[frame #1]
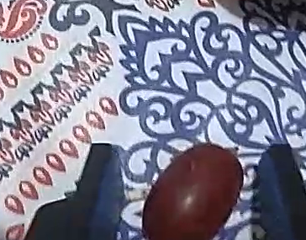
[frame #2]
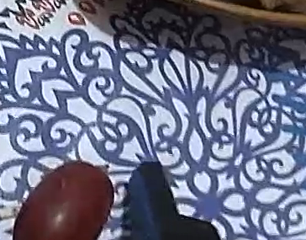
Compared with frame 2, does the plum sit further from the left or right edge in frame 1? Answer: Left.
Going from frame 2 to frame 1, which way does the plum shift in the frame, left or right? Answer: Right.
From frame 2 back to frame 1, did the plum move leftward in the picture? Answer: No.
